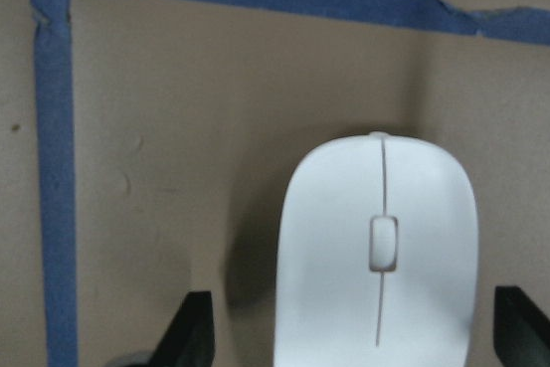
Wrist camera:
side shift to align with the mouse ... 0.5 cm to the right.
EE vertical move in image to aim at the mouse ... Up.
